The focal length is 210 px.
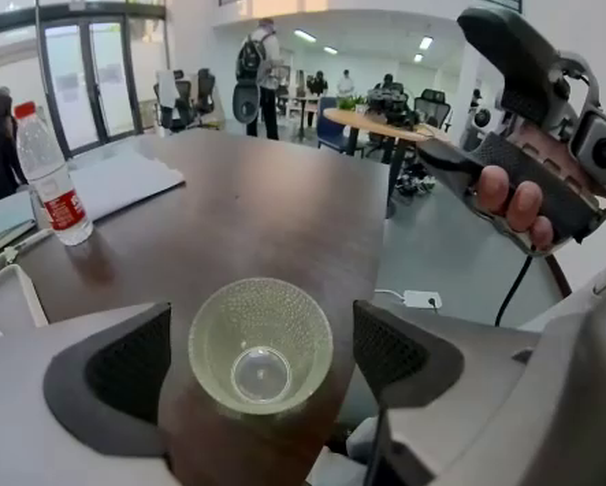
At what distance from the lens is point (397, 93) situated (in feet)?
3.777

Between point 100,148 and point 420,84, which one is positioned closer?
point 100,148

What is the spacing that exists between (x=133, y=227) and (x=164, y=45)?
493.6 cm

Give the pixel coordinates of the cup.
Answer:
[259, 345]

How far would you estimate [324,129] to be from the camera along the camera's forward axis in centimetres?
182.9

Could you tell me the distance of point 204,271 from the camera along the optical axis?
243 millimetres

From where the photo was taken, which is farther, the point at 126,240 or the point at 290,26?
the point at 290,26

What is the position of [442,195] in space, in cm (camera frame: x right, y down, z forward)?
(166.8, -50.1, 225.2)

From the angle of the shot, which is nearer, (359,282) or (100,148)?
(359,282)

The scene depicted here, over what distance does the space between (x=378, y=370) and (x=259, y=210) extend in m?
0.301

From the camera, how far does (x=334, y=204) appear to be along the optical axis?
391 millimetres

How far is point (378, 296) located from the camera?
1188 mm

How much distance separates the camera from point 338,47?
399.3 centimetres

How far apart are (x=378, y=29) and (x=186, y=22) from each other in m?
3.957

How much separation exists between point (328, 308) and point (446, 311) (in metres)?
1.249

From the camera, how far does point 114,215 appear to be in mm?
280

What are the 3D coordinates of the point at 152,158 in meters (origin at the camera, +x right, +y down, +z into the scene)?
(-0.428, -0.233, 0.461)

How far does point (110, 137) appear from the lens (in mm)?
2454
